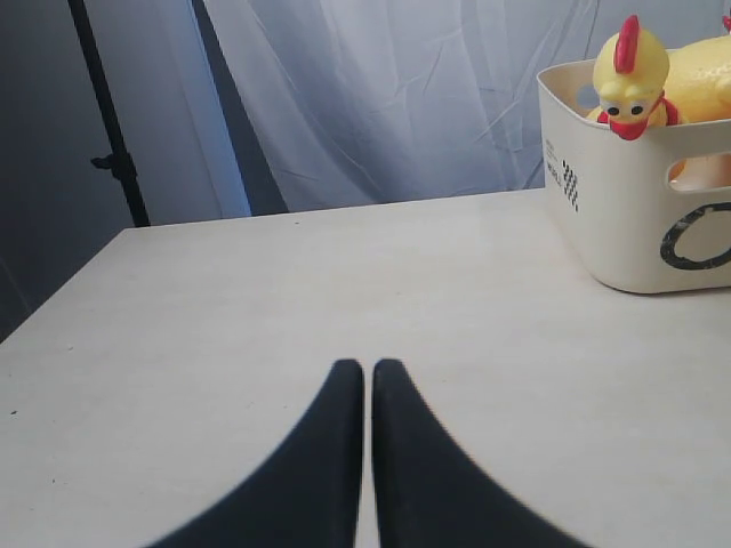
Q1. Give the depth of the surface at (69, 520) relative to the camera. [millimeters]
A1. 349

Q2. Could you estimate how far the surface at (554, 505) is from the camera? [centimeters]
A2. 31.0

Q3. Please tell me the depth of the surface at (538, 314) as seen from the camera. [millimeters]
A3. 459

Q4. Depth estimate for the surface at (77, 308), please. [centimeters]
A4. 58.2

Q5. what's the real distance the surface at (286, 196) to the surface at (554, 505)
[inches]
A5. 31.1

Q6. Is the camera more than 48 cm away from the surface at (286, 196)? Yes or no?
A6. Yes

